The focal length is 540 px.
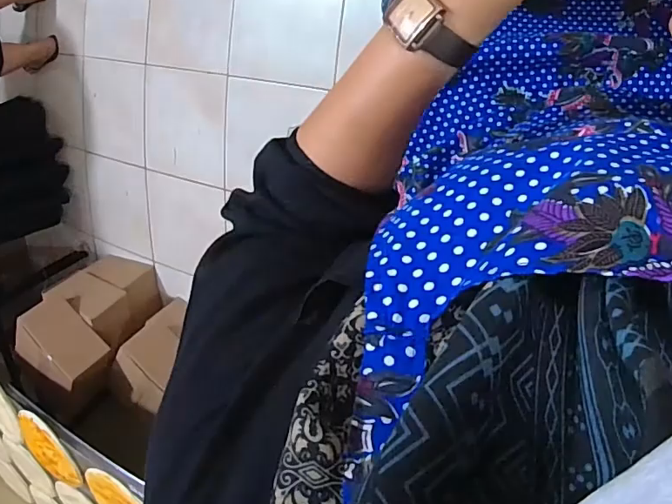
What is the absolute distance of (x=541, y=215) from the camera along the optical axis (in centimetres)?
19.6

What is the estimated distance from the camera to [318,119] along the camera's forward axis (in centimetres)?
32.7

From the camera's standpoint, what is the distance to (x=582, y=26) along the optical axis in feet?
1.69

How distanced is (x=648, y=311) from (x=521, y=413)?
2.61 inches

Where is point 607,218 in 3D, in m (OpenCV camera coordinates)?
(0.101, -0.011, 0.181)

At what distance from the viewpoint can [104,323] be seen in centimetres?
140.0

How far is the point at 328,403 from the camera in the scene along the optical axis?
0.20 meters

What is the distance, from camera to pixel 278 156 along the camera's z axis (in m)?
0.34

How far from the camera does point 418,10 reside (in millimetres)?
262

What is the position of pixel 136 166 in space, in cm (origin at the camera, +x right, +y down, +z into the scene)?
(-62.2, -23.2, 154.0)

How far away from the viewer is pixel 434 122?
0.53 m

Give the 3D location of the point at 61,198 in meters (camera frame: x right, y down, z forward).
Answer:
(-0.977, -0.142, 1.690)

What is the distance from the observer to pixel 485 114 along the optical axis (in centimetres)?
50.1
